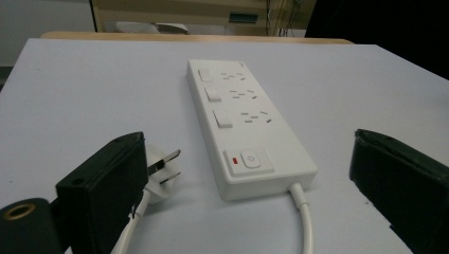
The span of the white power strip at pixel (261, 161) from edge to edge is 3.5 inches.
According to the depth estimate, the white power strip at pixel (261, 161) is 7.7 inches from the camera.
